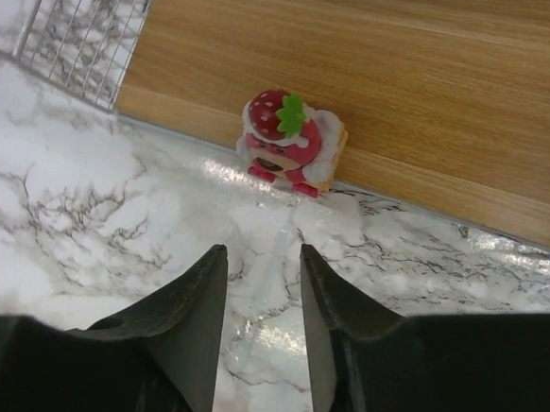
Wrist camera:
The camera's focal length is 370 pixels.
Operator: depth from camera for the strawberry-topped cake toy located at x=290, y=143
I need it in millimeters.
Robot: approximately 163 millimeters
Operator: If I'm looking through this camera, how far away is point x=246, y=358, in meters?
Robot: approximately 0.228 meters
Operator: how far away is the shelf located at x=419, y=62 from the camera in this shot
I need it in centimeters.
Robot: approximately 20.5 centimeters
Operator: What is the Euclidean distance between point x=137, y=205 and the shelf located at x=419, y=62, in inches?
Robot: approximately 8.0 inches
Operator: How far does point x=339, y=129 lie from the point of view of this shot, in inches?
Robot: approximately 7.2 inches
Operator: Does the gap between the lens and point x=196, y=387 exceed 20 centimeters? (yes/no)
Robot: no
